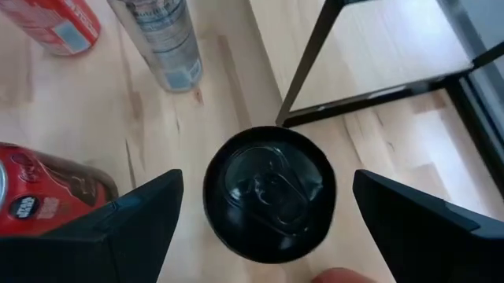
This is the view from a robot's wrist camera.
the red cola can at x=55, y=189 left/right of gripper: left
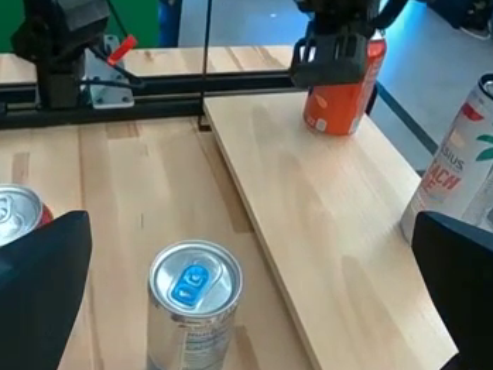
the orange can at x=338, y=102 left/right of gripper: right
